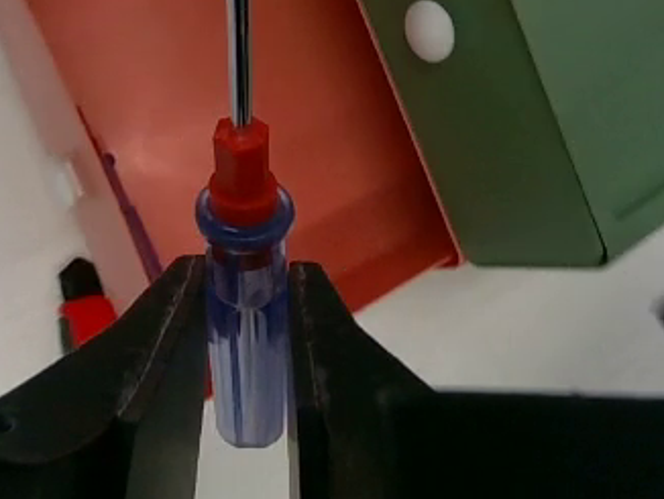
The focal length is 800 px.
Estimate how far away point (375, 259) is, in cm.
37.4
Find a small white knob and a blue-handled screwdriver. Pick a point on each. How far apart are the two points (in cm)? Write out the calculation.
Small white knob: at (428, 25), depth ≈ 27.1 cm
Blue-handled screwdriver: at (243, 208), depth ≈ 12.1 cm
Offset across the image ≈ 8.1 cm
Depth offset = 27.1 - 12.1 = 15.0 cm
Straight-line distance = √(offset across the image² + depth offset²) = √(8.1² + 15.0²) = 17.0 cm
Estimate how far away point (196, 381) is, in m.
0.125
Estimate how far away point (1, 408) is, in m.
0.079
